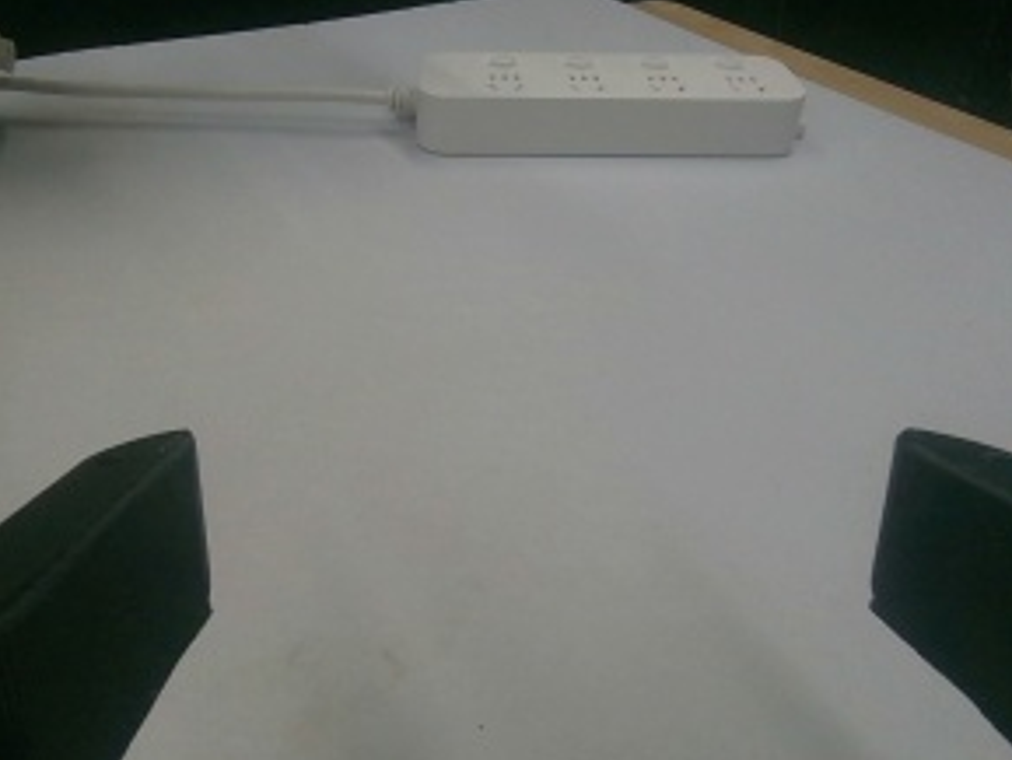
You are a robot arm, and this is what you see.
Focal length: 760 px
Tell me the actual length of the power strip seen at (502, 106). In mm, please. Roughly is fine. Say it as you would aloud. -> one hundred ninety-three millimetres
